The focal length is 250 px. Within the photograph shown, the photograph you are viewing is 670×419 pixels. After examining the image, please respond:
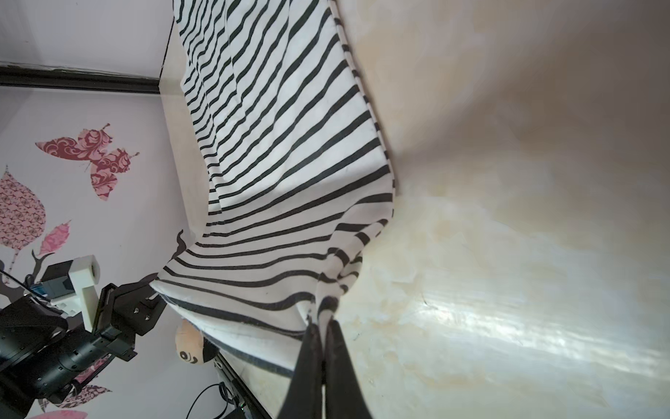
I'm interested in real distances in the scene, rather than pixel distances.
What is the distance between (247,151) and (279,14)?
0.137m

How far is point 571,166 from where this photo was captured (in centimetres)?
10.1

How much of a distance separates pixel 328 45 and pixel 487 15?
99mm

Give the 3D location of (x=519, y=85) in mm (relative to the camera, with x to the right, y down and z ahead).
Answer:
(78, -50, 106)

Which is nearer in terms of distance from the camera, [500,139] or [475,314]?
[500,139]

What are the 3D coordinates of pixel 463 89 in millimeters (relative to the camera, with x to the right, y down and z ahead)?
(63, -56, 121)

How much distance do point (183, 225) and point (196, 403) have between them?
0.489m

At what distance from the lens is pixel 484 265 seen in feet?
0.436

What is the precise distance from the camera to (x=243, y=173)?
303 millimetres

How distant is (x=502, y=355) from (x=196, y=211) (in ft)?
2.009

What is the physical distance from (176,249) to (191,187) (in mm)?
253

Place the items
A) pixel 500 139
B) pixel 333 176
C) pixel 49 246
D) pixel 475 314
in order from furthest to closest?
1. pixel 49 246
2. pixel 333 176
3. pixel 475 314
4. pixel 500 139

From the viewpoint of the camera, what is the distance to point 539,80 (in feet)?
0.331

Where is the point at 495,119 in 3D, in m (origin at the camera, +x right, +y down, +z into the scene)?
(0.073, -0.039, 0.115)

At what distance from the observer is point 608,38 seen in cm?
8.6

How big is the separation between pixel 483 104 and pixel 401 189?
6.0 cm

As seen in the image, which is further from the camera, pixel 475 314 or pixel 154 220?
pixel 154 220

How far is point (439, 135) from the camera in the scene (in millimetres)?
134

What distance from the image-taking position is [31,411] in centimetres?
52.0

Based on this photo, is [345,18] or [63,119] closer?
[345,18]

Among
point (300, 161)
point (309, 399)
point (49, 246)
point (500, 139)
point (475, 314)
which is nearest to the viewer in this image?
point (309, 399)

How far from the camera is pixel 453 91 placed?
0.408 feet

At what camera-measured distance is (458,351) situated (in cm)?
15.5
